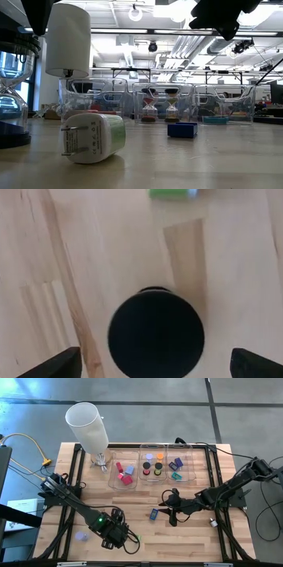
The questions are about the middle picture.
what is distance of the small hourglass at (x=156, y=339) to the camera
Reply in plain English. The small hourglass at (x=156, y=339) sits about 12.3 cm away.
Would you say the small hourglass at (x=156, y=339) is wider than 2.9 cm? Yes.
